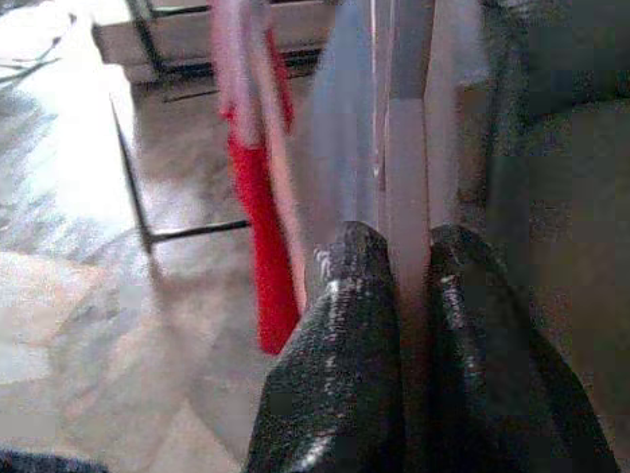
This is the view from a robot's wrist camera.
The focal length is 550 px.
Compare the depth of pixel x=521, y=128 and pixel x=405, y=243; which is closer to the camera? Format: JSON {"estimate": "pixel x=405, y=243"}
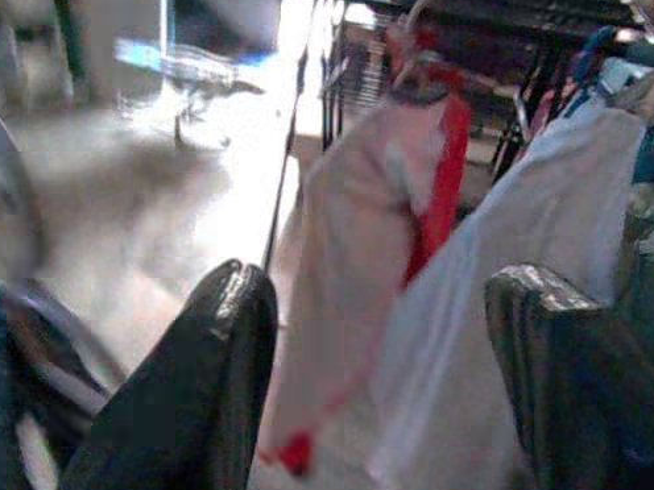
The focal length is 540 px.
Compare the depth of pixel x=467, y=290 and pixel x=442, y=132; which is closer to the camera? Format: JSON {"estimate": "pixel x=467, y=290"}
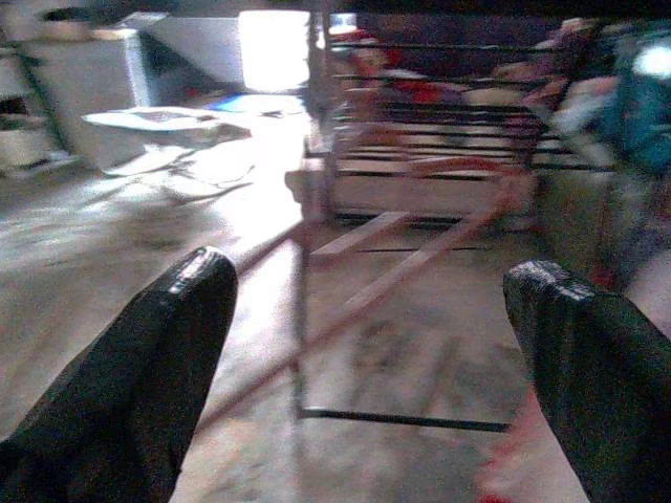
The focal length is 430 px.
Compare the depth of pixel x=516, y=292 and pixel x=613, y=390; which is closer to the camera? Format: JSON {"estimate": "pixel x=613, y=390"}
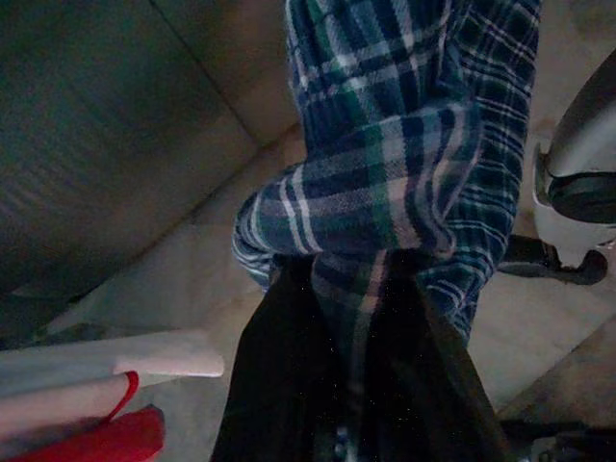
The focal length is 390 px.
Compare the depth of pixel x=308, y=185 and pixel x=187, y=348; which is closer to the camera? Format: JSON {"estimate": "pixel x=308, y=185"}
